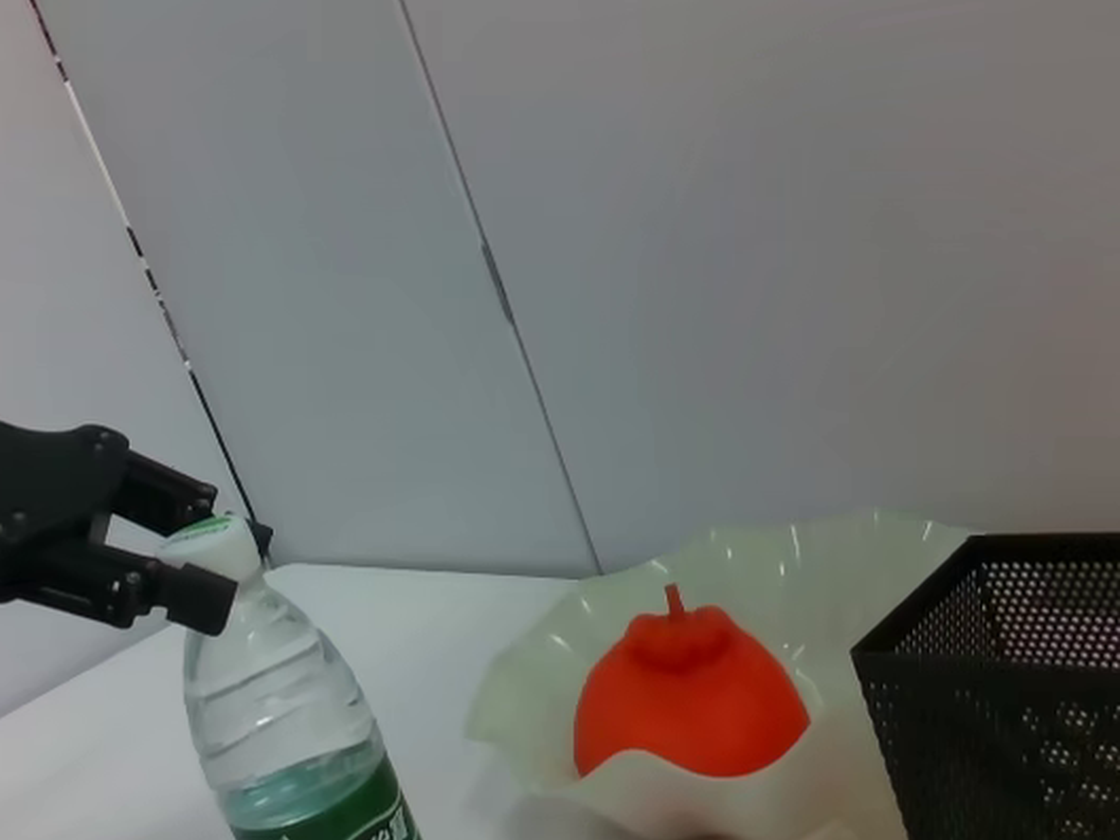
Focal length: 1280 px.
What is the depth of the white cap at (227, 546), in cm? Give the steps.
Real size: about 2.8 cm
Opposite edges: (177, 533), (259, 554)
Apparent size = sqrt((259 - 177)^2 + (554 - 533)^2) = 85 px
Depth = focal length * real size / apparent size = 1280 * 2.8 / 85 = 42.2 cm
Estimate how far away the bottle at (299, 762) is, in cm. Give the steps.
Real size: about 6.0 cm
Opposite edges: (216, 796), (377, 732)
Apparent size = sqrt((377 - 216)^2 + (796 - 732)^2) = 173 px
Depth = focal length * real size / apparent size = 1280 * 6.0 / 173 = 44.4 cm
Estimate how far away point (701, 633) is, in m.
0.49
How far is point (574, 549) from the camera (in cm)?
80.2
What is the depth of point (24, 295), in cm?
97.7
